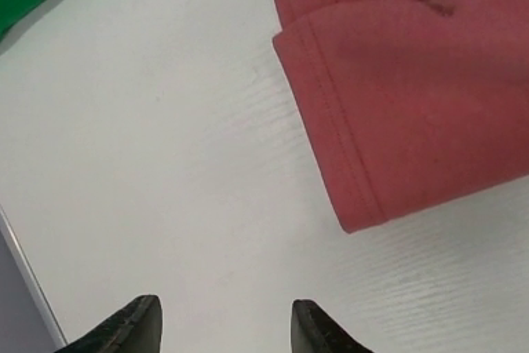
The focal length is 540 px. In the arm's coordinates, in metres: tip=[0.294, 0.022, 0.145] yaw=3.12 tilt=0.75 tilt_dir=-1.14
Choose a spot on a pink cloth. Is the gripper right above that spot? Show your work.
Pink cloth: pixel (466, 50)
Going straight down, the gripper lands at: (335, 225)
Error right in the image ≈ 0.054 m
Error up in the image ≈ 0.079 m
Image right, in the arm's axes = (cos(yaw), sin(yaw)) = (cos(3.12), sin(3.12)) = (-1.000, 0.022)
Image up, in the arm's axes = (-sin(yaw), cos(yaw)) = (-0.022, -1.000)
Move = error right · image right + error up · image up = 0.054 · (-1.000, 0.022) + 0.079 · (-0.022, -1.000) = (-0.056, -0.078) m
Goal = tip + move = (0.294, 0.022) + (-0.056, -0.078) = (0.238, -0.056) m
Length of the move = √((-0.056)² + (-0.078)²) = 0.096 m
Lined up (within 0.02 m)? 0.096 ≥ 0.02, so no
